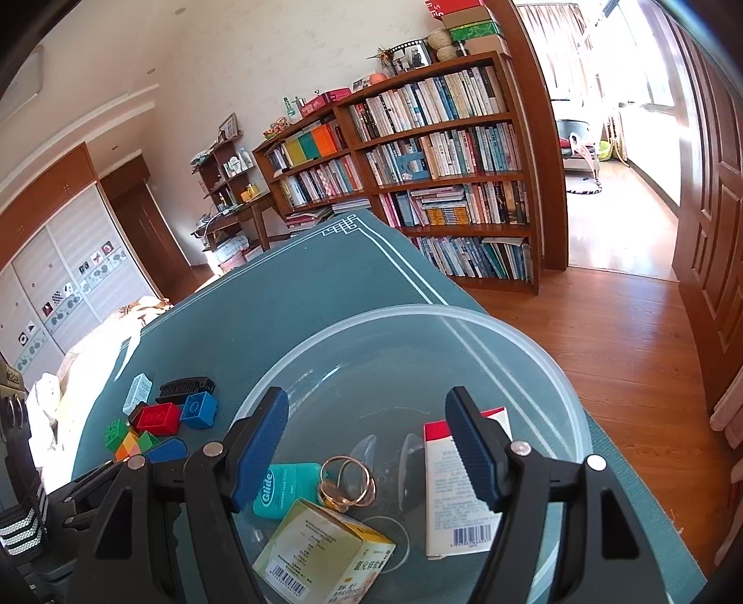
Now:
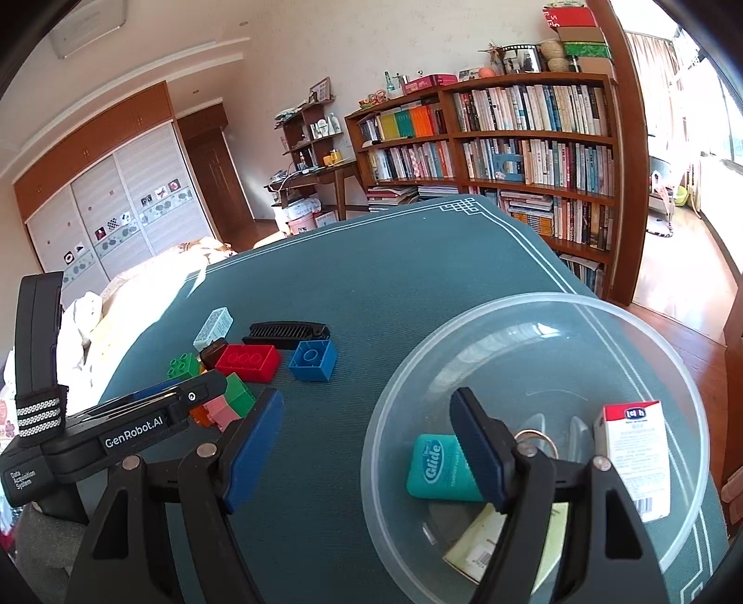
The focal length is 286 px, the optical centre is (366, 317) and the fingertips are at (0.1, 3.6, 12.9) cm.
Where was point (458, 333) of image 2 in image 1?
[297, 364]
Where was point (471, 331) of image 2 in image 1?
[310, 359]
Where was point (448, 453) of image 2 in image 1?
[278, 480]
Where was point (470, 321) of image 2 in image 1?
[307, 350]
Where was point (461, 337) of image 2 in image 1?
[301, 367]
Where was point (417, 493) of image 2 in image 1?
[260, 514]
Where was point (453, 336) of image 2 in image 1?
[293, 367]
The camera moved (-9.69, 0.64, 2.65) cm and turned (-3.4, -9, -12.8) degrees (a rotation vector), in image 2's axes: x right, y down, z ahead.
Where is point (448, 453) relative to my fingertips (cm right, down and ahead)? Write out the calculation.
Same point in image 1: (278, 480)
Lens distortion: too large to triangulate
Estimated depth ≈ 14.2 cm
Right of the camera ≈ 4.6 cm
Down from the camera ≈ 7.5 cm
Offset = (right, down, depth) - fingertips = (4.6, 7.5, 14.2) - (0.1, 3.6, 12.9) = (4.5, 3.9, 1.3) cm
Would closing now pinch that exact spot? no
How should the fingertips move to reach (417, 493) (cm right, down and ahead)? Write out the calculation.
Same point in image 1: (260, 514)
Lens distortion: too large to triangulate
Estimated depth ≈ 13.3 cm
Right of the camera ≈ 2.8 cm
Down from the camera ≈ 9.6 cm
Offset = (right, down, depth) - fingertips = (2.8, 9.6, 13.3) - (0.1, 3.6, 12.9) = (2.7, 6.0, 0.4) cm
Would closing now pinch that exact spot? no
